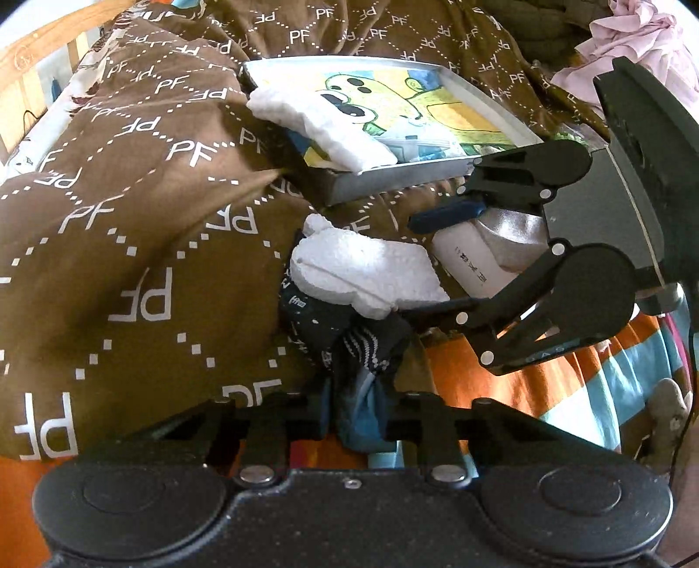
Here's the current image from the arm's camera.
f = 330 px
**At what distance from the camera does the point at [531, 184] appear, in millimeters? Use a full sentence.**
The distance from the camera to the point at [531, 184] is 171 millimeters.

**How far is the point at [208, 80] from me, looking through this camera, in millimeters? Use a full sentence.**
The distance from the camera to the point at [208, 80] is 247 millimeters.

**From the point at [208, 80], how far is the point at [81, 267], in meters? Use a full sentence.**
The 3D distance between the point at [208, 80] and the point at [81, 267] comes to 0.254 meters.

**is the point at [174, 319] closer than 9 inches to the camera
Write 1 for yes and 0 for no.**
1

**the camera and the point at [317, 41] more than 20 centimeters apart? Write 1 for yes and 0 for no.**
1

